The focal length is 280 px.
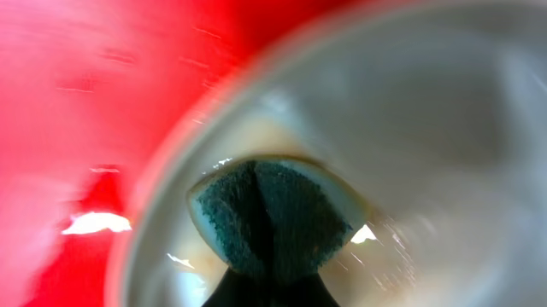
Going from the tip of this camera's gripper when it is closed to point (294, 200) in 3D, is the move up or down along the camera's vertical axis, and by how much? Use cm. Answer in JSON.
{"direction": "up", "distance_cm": 2.0}

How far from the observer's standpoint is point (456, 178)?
10.4cm

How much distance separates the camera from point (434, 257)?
0.118 metres

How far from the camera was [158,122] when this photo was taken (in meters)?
0.077

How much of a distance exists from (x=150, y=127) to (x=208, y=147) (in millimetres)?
17

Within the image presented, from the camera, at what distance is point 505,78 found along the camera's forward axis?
0.090 meters

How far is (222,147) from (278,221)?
27 millimetres

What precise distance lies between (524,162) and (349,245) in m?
0.074

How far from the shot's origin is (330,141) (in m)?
0.089

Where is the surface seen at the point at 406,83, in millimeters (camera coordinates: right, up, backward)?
(41, 22, -86)

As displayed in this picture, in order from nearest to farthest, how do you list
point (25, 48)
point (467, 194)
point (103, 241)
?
point (25, 48) < point (103, 241) < point (467, 194)

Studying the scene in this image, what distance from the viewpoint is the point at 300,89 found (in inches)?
3.17

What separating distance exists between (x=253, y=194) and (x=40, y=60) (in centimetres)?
6.2

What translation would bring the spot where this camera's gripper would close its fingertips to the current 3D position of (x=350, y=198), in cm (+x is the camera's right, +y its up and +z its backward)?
(2.8, 1.8, -0.3)

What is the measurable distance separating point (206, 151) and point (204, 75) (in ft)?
0.071

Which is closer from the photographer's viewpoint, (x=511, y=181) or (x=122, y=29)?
(x=122, y=29)

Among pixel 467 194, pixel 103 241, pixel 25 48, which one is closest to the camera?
pixel 25 48

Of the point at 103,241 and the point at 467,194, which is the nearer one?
the point at 103,241

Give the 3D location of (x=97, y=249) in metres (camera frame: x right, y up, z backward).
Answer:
(-0.056, -0.030, -0.087)

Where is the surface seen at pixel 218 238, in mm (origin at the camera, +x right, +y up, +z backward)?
(-15, -23, -74)

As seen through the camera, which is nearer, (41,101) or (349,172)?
(41,101)

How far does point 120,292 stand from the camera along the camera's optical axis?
94 mm

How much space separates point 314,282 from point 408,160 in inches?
2.29

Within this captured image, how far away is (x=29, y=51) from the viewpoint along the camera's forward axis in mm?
65

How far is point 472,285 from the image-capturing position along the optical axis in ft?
0.413

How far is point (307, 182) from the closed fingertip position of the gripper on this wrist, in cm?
2.9

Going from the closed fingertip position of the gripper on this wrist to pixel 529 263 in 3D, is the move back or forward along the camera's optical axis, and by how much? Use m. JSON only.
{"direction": "forward", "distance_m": 0.030}
